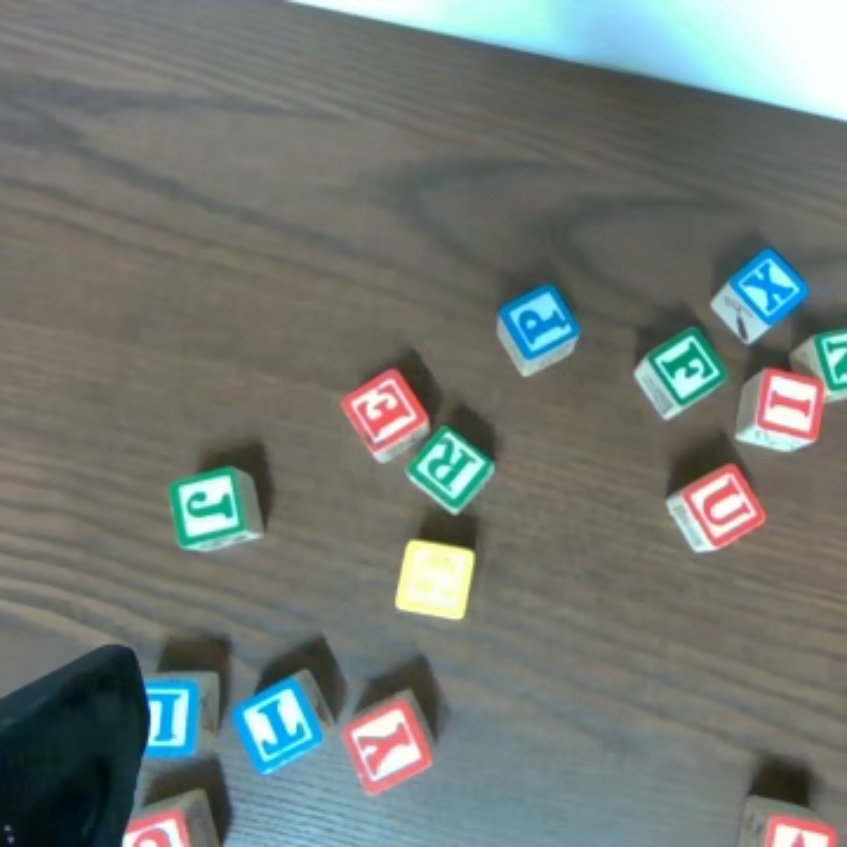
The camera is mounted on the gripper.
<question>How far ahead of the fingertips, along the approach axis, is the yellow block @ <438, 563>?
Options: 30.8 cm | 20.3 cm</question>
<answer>20.3 cm</answer>
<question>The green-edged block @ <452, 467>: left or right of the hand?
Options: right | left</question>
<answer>left</answer>
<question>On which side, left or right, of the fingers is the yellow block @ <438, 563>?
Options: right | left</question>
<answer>left</answer>
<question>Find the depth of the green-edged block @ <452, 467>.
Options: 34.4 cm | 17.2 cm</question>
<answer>34.4 cm</answer>
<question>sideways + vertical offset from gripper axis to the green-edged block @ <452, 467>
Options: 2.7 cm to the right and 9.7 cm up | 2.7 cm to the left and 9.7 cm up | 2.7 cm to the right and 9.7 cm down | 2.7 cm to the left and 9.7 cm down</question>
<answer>2.7 cm to the left and 9.7 cm down</answer>
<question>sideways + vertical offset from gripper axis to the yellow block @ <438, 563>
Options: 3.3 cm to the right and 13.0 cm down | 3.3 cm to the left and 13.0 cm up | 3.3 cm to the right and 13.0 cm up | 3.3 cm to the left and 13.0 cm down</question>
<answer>3.3 cm to the left and 13.0 cm down</answer>
